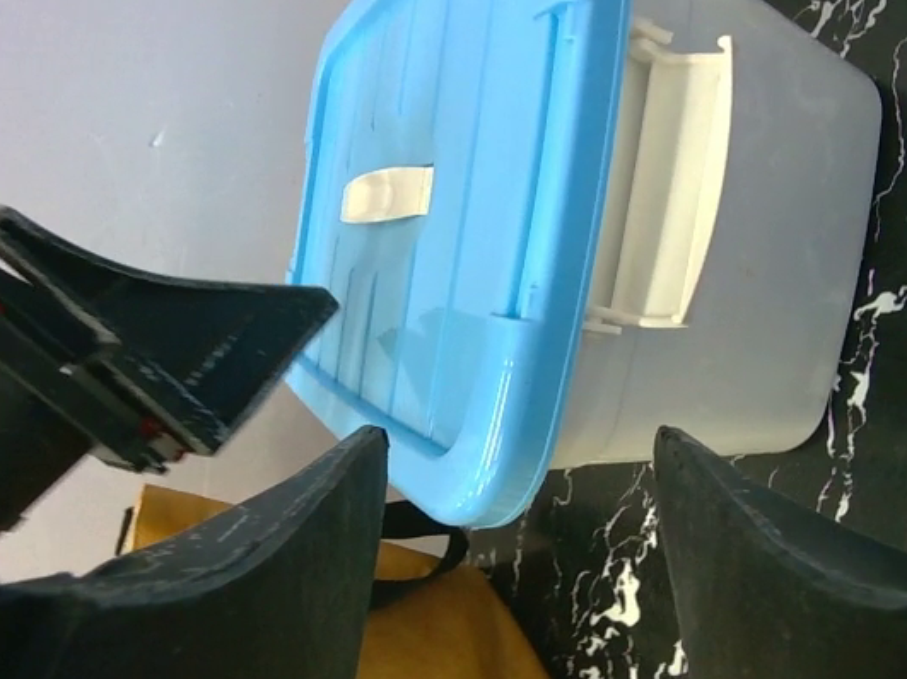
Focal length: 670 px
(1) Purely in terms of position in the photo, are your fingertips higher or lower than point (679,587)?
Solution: higher
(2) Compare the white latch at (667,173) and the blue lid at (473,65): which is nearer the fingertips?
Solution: the white latch
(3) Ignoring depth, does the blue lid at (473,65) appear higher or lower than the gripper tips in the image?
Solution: higher
